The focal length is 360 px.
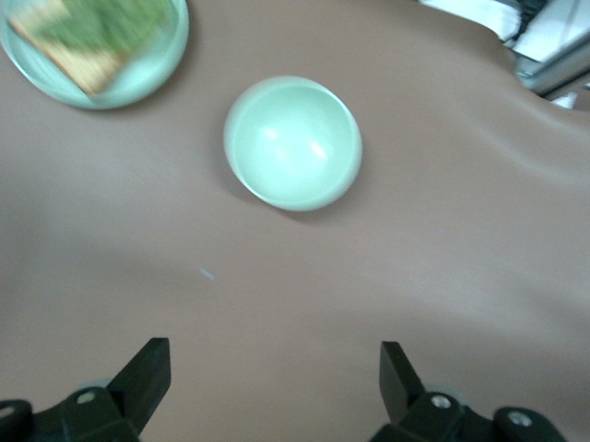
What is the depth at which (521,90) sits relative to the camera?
1.468ft

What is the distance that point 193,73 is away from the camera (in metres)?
0.421

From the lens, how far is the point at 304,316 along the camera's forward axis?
413 mm

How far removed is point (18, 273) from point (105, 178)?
0.142 meters

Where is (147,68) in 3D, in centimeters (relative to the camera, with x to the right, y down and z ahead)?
(-17.3, -18.0, 40.8)

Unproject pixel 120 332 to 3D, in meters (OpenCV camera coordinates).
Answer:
(-0.199, 0.121, 0.398)

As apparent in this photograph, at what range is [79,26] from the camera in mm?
375

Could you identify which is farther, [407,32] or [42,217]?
[407,32]

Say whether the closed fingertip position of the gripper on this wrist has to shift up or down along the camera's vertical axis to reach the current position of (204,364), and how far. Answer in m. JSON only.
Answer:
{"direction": "down", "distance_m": 0.095}

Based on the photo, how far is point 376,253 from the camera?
423mm

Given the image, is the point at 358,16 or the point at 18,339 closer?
the point at 18,339

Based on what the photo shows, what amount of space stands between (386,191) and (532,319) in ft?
0.777

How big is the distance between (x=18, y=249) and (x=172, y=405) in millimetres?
246

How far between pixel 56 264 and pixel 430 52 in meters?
0.510

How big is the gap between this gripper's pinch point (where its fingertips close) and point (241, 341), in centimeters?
25.8

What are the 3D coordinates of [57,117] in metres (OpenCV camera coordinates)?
(-0.276, -0.124, 0.407)

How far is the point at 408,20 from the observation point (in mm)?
443

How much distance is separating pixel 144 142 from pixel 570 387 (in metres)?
0.587

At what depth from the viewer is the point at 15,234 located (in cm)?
39.7

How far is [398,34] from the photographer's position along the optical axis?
0.441m

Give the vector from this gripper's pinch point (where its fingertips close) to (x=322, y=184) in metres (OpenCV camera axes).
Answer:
(0.037, -0.107, 0.232)

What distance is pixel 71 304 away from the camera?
1.301 ft

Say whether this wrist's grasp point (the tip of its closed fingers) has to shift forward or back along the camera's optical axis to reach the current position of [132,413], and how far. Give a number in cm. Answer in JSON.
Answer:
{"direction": "back", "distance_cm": 4.7}

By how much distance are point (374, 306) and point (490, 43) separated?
0.361m
